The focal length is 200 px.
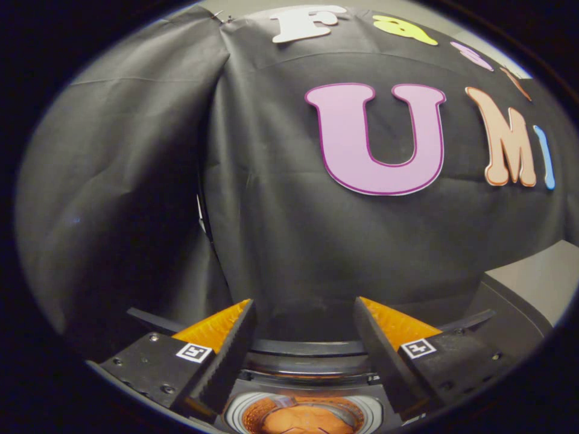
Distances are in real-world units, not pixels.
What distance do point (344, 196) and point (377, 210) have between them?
0.237ft

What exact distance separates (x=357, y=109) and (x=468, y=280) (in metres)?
0.528

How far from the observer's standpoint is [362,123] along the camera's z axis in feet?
1.088

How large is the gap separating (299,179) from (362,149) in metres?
0.141

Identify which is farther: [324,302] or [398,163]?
[324,302]

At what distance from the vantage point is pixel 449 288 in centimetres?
32.7

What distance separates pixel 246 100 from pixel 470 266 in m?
0.689

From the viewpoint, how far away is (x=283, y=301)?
409 millimetres

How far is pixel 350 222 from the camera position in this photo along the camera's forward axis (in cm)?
37.2

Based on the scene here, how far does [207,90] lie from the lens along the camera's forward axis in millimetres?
327

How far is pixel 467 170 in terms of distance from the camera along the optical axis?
28.1 centimetres

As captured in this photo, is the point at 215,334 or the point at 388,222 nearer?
the point at 215,334

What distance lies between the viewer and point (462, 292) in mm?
316

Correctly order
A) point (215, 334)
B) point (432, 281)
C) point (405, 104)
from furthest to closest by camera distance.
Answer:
point (432, 281)
point (405, 104)
point (215, 334)

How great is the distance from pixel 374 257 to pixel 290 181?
248mm

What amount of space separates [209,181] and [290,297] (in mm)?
332

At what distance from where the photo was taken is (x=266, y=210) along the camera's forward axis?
396 millimetres

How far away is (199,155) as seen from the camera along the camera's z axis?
14.61 inches

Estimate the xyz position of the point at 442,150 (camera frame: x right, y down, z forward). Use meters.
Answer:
(0.304, -0.160, 0.289)

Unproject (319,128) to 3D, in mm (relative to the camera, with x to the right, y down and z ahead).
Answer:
(57, -207, 359)

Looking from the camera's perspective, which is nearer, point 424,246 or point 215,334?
point 215,334

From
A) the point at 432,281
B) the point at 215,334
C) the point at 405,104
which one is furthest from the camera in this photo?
the point at 432,281

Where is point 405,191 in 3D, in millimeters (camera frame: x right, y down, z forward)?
(224, -59, 336)
